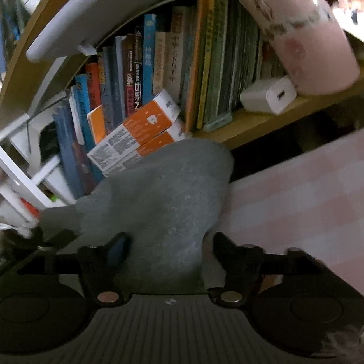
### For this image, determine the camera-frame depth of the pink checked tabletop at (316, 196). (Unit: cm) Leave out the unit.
14.2

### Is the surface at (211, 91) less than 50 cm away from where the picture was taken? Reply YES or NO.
YES.

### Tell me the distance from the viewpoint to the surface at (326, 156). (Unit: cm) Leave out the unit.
16.0

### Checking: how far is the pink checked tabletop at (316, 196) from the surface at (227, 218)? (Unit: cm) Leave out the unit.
8.5

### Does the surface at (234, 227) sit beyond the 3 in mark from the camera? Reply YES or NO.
YES.

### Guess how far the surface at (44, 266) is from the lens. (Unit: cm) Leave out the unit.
6.6

